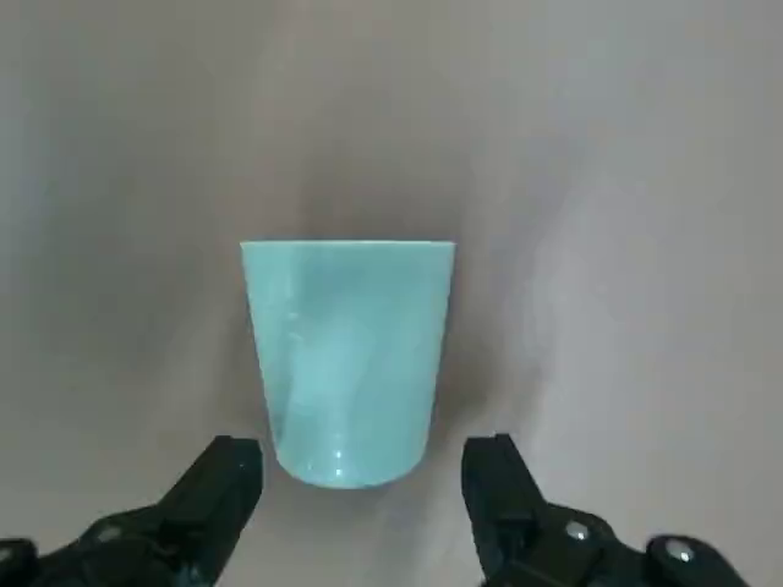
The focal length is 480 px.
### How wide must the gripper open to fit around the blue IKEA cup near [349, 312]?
6.0 centimeters

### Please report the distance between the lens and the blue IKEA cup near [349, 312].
14.2 centimeters

